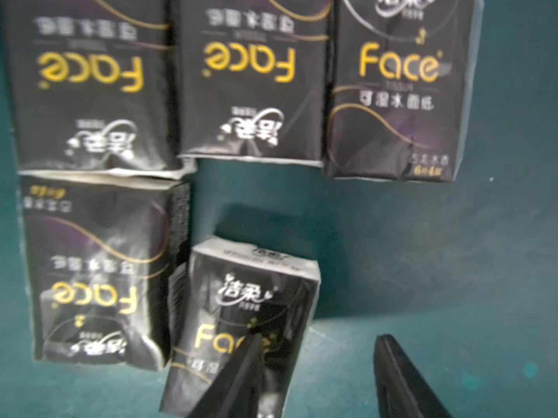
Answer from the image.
- Required end-effector translation to the black pack near (238, 300), in inches? Format: JSON Use signs: + is right and up and forward.
- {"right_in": -1, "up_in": 1, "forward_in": 0}
